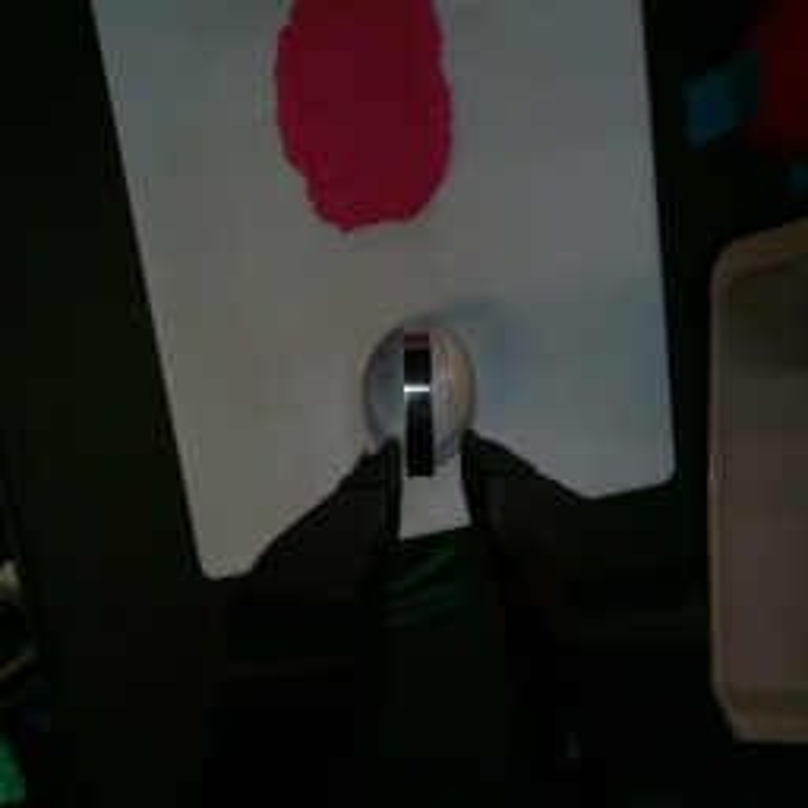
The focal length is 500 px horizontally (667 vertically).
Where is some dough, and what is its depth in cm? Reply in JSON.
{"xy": [367, 115], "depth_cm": 24.6}
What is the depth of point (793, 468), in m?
0.261
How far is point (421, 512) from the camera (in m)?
0.268
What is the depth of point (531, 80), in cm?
24.5
